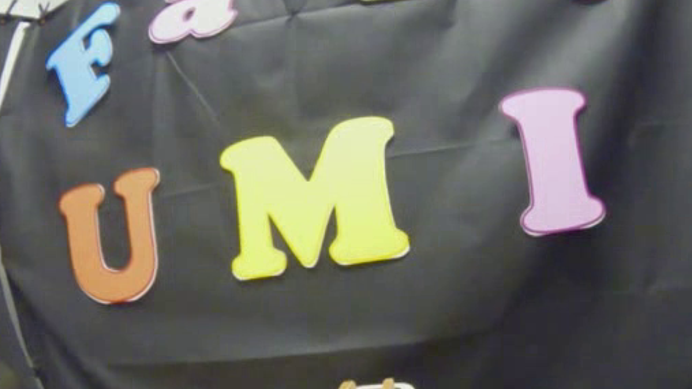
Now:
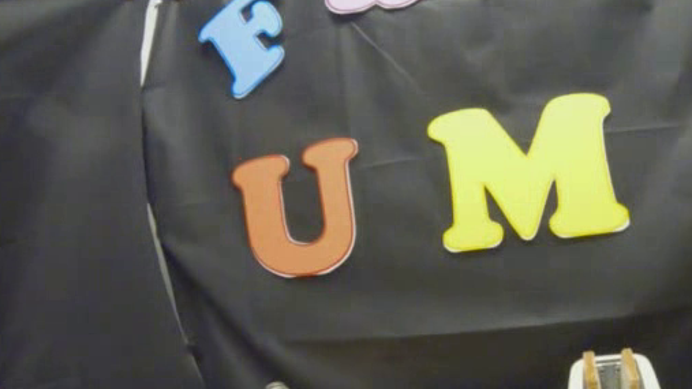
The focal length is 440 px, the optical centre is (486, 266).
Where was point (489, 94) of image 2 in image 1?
[279, 121]
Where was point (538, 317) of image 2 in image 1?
[328, 343]
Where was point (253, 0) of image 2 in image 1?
[93, 29]
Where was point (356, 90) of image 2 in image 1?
[163, 120]
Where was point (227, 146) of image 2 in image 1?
[57, 174]
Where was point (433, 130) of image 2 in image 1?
[224, 159]
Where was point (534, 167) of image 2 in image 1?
[315, 193]
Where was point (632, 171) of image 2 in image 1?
[414, 195]
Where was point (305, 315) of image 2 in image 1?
[121, 340]
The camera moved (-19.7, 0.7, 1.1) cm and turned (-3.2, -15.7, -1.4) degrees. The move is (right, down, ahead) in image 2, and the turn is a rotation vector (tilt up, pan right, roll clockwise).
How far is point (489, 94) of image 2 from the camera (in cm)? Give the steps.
Match in image 1: (279, 121)
Lens distortion: too large to triangulate
Depth by eye: about 83.2 cm
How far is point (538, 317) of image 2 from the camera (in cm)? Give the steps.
Match in image 1: (328, 343)
Lens distortion: too large to triangulate
Depth by eye: about 85.8 cm
